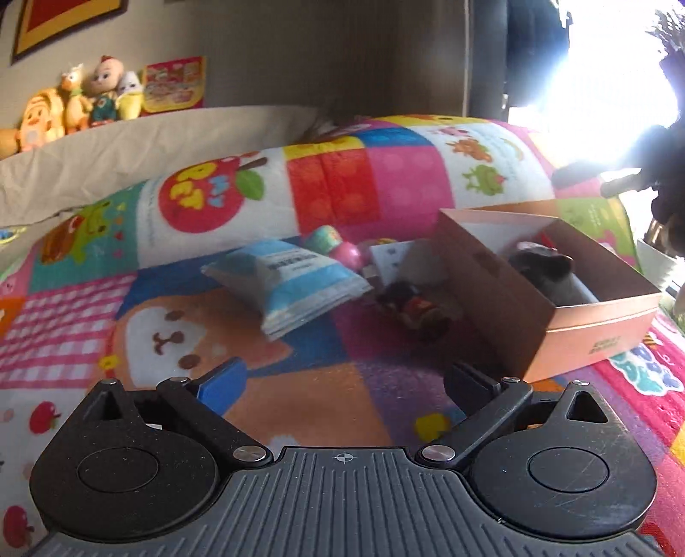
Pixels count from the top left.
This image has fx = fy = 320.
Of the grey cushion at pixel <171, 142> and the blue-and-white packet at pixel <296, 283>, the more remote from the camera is the grey cushion.
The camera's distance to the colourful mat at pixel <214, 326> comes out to 0.25 m.
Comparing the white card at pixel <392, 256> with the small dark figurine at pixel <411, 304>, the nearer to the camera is the small dark figurine.
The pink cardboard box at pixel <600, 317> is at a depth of 0.18 m.
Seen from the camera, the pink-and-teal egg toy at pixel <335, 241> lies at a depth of 0.30 m.
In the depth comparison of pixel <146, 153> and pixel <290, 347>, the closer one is pixel <290, 347>.
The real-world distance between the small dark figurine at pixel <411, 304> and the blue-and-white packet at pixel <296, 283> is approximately 0.09 m.
